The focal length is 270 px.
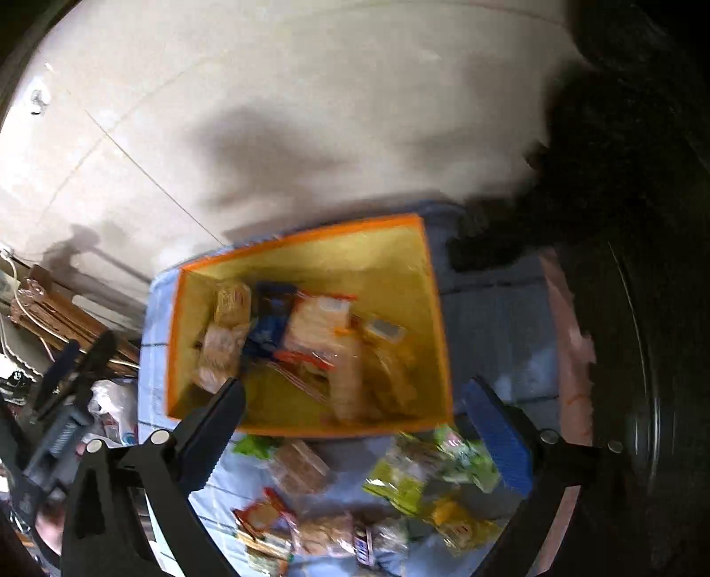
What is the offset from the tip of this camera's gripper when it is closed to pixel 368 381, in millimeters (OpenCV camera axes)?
(13, 57, 179)

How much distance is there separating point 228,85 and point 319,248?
0.224m

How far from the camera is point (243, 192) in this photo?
326 millimetres

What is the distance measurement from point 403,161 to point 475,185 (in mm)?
114

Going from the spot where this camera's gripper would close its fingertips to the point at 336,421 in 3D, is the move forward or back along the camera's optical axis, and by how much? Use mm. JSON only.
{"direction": "forward", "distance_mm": 161}

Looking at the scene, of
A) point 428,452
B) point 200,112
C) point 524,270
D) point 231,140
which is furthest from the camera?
point 524,270

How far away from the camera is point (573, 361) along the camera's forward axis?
0.281 metres

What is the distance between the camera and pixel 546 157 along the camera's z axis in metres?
0.184

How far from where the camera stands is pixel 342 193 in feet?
1.145

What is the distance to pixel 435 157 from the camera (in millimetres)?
291

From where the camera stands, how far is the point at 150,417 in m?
0.380

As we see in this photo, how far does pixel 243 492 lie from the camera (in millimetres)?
310

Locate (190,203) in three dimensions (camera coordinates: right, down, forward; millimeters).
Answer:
(-239, -141, 324)

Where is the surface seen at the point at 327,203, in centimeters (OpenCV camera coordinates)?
(-4.0, -13.7, 36.6)

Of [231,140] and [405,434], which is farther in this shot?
[405,434]

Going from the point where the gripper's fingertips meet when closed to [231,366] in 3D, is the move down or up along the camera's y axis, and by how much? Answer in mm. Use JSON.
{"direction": "down", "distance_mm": 42}

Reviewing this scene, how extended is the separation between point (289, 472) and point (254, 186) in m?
0.375

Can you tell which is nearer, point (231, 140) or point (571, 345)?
point (231, 140)

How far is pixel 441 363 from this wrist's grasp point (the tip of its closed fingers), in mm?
125

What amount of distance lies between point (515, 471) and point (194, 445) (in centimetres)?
10.4

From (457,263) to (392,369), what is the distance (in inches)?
6.55

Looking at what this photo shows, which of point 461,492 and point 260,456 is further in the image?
point 260,456

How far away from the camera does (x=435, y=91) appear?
20.4cm

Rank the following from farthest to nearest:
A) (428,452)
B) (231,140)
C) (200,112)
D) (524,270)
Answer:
(524,270) > (428,452) > (231,140) > (200,112)

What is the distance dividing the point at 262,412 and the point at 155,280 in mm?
396

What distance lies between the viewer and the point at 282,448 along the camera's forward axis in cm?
30.7

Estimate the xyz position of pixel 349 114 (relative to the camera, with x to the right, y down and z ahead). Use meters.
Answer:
(-0.007, -0.191, 0.234)
